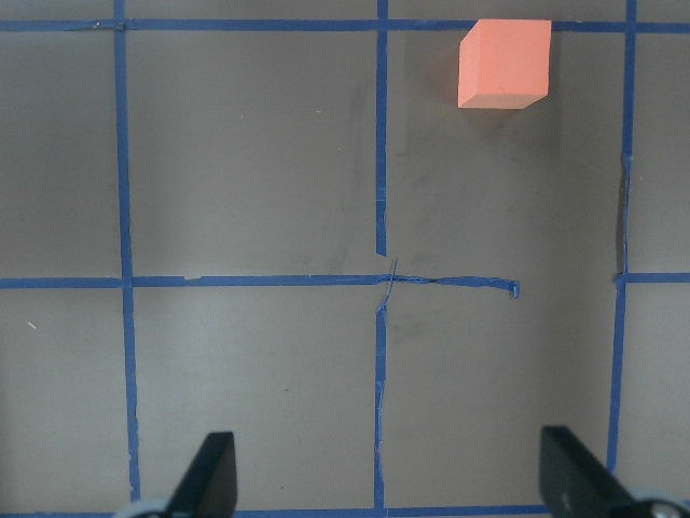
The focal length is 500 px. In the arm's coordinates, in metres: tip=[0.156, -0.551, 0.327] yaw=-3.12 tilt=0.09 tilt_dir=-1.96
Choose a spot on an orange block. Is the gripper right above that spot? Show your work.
Orange block: pixel (504, 53)
Going straight down, the gripper lands at: (351, 312)
Offset right in the image ≈ 0.129 m
Offset up in the image ≈ 0.220 m
Image right, in the arm's axes = (cos(yaw), sin(yaw)) = (cos(-3.12), sin(-3.12)) = (-1.000, -0.022)
Image up, in the arm's axes = (-sin(yaw), cos(yaw)) = (0.022, -1.000)
Move = offset right × image right + offset up × image up = 0.129 × (-1.000, -0.022) + 0.220 × (0.022, -1.000) = (-0.124, -0.223) m
New position = tip + move = (0.156, -0.551) + (-0.124, -0.223) = (0.032, -0.774) m
Distance to move = √((-0.124)² + (-0.223)²) = 0.255 m
Lined up (within 0.02 m)? 0.255 ≥ 0.02, so no
